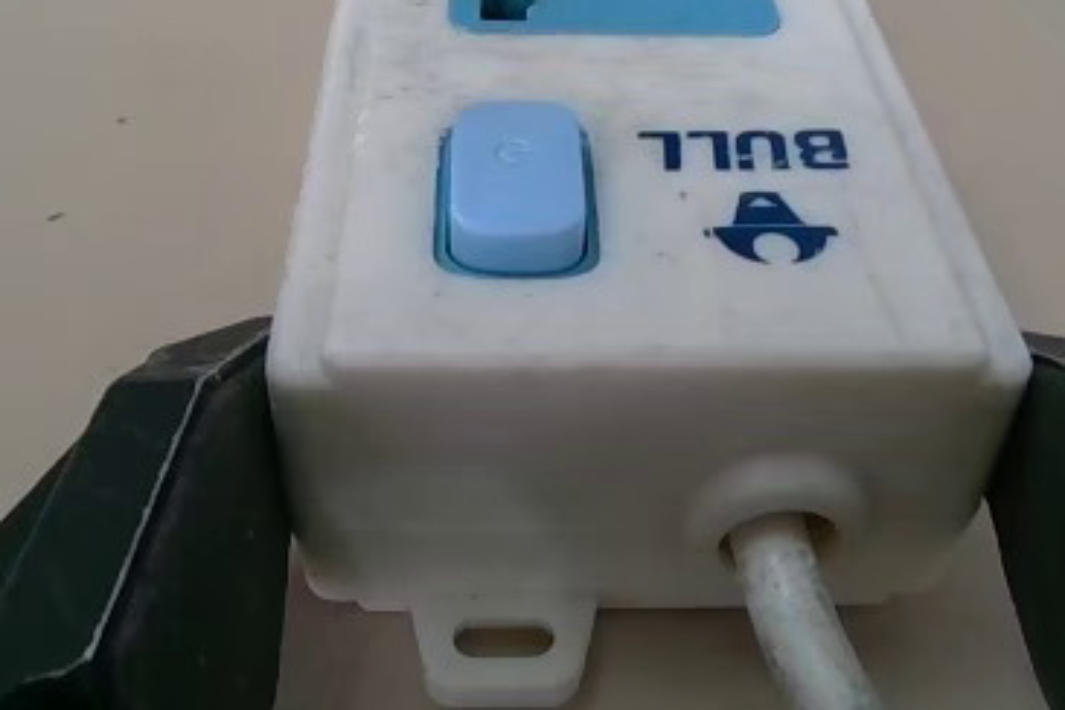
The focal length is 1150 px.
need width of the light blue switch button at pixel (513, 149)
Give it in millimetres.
11mm
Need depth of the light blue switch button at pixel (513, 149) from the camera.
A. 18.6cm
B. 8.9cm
B. 8.9cm
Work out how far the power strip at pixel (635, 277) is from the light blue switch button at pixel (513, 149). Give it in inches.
0.6in
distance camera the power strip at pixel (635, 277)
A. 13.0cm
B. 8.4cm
B. 8.4cm
